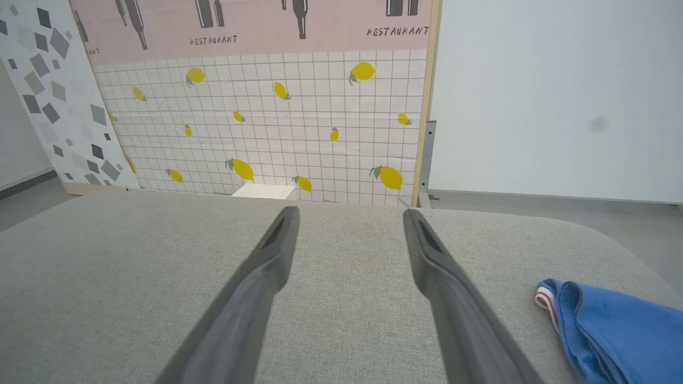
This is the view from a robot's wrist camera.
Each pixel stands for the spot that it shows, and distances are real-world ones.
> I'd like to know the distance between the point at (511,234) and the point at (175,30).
about 112 centimetres
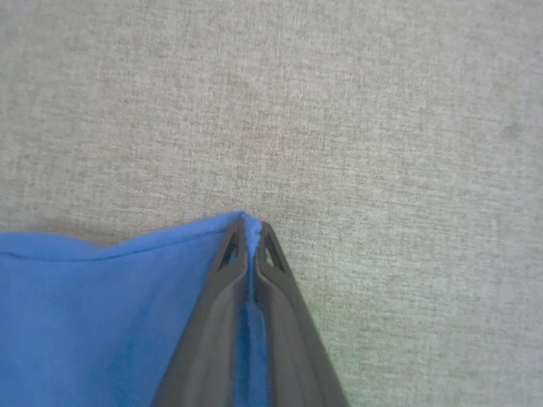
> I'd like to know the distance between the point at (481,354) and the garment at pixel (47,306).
about 16 centimetres
